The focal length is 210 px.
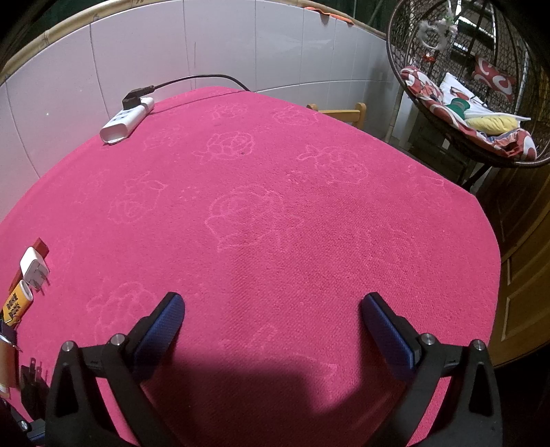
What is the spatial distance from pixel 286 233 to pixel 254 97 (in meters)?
0.283

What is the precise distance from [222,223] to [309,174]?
0.087m

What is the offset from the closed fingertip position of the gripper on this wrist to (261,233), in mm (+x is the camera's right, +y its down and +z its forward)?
(-9, -35, 14)

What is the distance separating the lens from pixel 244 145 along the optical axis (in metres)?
0.208

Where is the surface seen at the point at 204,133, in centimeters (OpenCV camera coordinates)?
(-8.3, -12.0, 22.9)

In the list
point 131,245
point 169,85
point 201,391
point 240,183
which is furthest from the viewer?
point 169,85

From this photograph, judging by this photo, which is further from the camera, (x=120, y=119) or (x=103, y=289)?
(x=120, y=119)

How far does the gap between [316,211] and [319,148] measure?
9.0cm

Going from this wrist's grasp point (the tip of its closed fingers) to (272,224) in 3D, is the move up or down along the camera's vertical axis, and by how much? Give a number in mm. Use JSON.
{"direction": "up", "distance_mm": 42}

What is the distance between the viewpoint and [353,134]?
22.8 cm

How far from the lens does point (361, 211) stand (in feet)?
0.505

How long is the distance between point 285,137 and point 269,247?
0.468 feet

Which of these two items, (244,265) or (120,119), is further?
(120,119)

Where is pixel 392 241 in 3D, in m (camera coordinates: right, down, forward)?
(0.088, 0.006, 0.137)

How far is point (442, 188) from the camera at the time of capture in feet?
0.570

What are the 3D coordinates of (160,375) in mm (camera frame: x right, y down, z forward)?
(-63, 80, 86)

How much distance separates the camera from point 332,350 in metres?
0.098

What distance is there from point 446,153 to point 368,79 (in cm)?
99.2

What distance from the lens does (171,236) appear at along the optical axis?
0.141m

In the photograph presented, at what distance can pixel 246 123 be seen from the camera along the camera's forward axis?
0.240 metres

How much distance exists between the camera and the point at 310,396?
8.3cm

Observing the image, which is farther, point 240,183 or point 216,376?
point 240,183

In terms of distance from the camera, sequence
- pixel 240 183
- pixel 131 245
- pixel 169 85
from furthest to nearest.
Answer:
1. pixel 169 85
2. pixel 240 183
3. pixel 131 245

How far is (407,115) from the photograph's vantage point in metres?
1.365

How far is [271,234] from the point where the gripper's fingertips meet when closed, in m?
0.037

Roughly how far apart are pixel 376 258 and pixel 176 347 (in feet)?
0.448

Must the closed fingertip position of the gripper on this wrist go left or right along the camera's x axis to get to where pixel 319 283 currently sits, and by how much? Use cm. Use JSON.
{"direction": "right", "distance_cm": 2.7}
